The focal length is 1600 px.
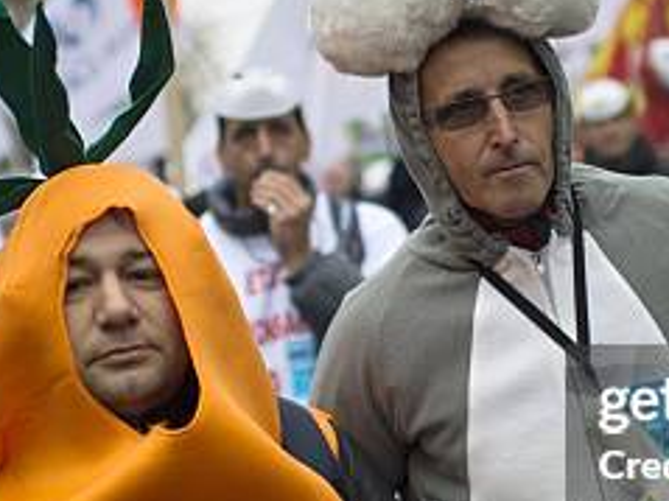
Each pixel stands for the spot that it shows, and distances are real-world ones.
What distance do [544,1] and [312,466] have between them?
801 mm

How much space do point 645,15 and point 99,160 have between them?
7.22 meters

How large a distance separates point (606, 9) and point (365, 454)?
7449 mm

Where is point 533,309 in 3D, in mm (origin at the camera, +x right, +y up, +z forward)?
(303, -90, 2424)

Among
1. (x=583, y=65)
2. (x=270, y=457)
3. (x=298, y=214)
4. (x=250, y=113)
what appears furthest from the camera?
(x=583, y=65)

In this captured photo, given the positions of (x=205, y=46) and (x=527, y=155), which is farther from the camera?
(x=205, y=46)

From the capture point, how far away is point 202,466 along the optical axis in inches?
90.0

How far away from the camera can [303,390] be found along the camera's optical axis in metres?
4.83

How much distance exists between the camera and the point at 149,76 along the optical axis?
2.51 metres

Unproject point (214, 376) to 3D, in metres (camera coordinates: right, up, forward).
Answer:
(-0.17, -0.18, 2.34)

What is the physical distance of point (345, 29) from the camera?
2.50 meters

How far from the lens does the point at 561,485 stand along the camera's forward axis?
2327mm

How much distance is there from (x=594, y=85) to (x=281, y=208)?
146 inches

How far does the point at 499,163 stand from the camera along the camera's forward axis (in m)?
2.45

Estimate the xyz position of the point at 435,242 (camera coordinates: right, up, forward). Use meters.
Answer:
(0.16, 0.01, 2.58)

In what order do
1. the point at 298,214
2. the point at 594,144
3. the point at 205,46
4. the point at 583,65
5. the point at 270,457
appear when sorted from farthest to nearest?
the point at 205,46
the point at 583,65
the point at 594,144
the point at 298,214
the point at 270,457

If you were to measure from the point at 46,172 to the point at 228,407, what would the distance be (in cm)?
53

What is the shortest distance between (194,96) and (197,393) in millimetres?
38621

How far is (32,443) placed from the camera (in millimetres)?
2370

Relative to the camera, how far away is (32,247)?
241cm

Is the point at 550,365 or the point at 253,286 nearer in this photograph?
the point at 550,365

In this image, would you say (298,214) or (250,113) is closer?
(298,214)

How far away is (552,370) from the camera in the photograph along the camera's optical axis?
238 cm
